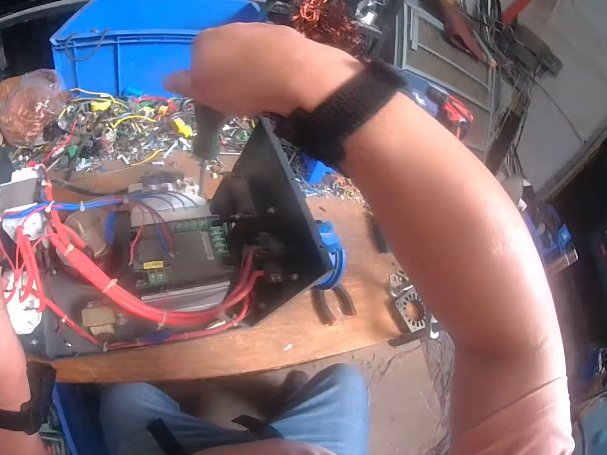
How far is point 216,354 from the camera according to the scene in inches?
14.47

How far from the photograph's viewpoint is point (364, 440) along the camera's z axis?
1.657ft

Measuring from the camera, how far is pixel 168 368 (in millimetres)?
334

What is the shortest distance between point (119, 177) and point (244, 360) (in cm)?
36.8

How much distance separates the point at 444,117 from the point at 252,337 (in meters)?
0.90

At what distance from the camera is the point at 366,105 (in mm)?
138

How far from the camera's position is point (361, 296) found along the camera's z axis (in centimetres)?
51.2

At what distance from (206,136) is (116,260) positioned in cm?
20.0

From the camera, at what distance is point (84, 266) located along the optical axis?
0.670ft

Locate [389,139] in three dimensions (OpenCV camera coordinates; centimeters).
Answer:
(4.3, -4.3, 13.9)

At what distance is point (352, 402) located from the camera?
55.9cm

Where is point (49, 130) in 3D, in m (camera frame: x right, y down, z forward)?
(-0.482, -0.204, 0.410)

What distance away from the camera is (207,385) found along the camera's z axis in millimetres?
969

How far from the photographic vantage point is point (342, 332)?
464mm

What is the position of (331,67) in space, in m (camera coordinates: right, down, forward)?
(0.017, -0.081, 0.139)
